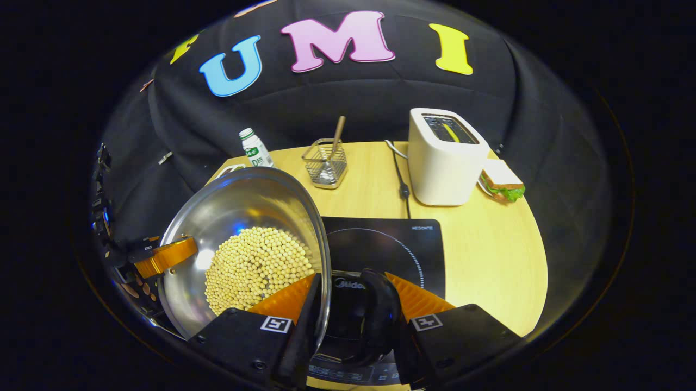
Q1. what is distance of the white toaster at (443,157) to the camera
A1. It's roughly 24.1 cm from the lens.

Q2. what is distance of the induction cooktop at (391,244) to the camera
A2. It's roughly 25.8 cm from the lens.

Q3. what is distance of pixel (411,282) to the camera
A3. It's roughly 20.8 cm from the lens.

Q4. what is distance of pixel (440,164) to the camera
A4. It's roughly 25.3 cm from the lens.

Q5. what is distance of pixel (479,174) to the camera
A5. It's roughly 25.4 cm from the lens.

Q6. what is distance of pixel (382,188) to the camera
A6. It's roughly 41.2 cm from the lens.

